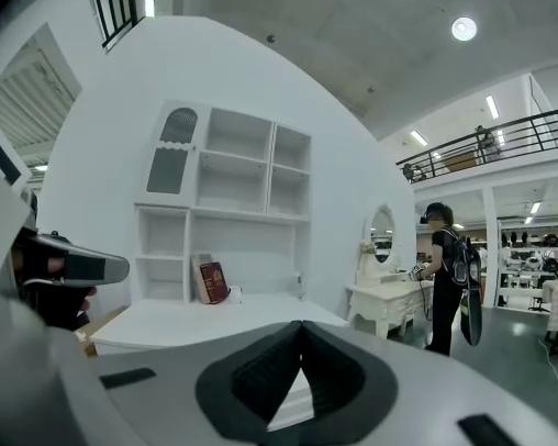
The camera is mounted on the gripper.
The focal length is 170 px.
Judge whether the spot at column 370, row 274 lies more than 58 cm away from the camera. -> Yes
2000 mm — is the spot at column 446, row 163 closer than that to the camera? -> No
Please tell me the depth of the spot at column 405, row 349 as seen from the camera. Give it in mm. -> About 50 mm
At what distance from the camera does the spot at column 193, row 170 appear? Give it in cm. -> About 80.1 cm
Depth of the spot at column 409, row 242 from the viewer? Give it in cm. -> About 173.5 cm
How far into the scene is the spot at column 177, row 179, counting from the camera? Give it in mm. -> About 770 mm
